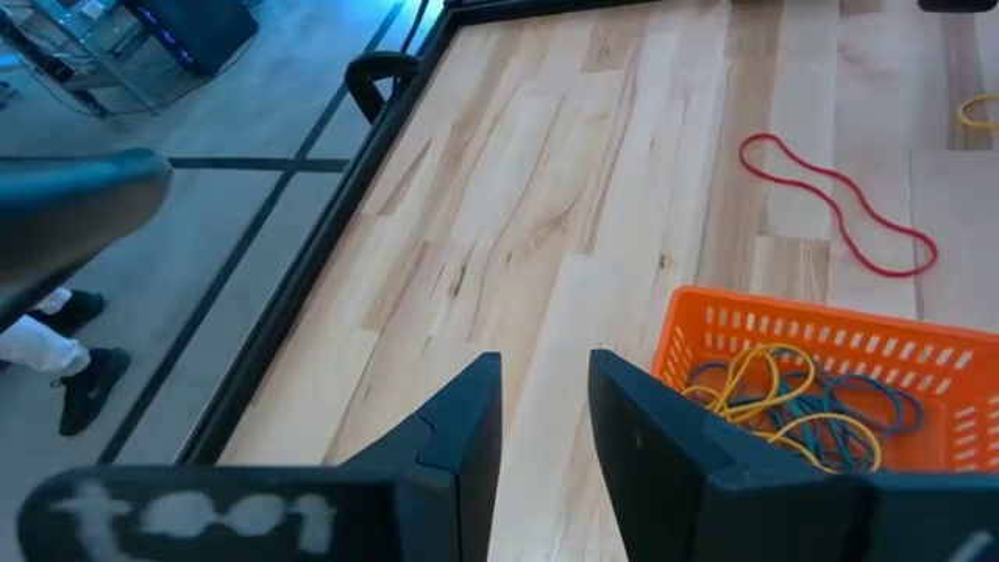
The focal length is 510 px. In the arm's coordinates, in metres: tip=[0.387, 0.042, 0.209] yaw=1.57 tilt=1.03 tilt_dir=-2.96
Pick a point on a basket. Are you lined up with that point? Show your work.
Basket: pixel (931, 359)
Going straight down, the gripper lands at: (638, 552)
Offset right in the picture ~ 0.155 m
Offset up in the picture ~ 0.068 m
Picture right, in the arm's axes = (cos(yaw), sin(yaw)) = (cos(1.57), sin(1.57)) = (0.001, 1.000)
Picture up, in the arm's axes = (-sin(yaw), cos(yaw)) = (-1.000, 0.001)
Move = offset right * picture right + offset up * picture up = 0.155 * (0.001, 1.000) + 0.068 * (-1.000, 0.001) = (-0.068, 0.155) m
Target = tip + move = (0.387, 0.042) + (-0.068, 0.155) = (0.319, 0.197) m
Length of the move = sqrt((-0.068)**2 + 0.155**2) = 0.169 m
Lined up (within 0.02 m)? 0.169 >= 0.02, so no
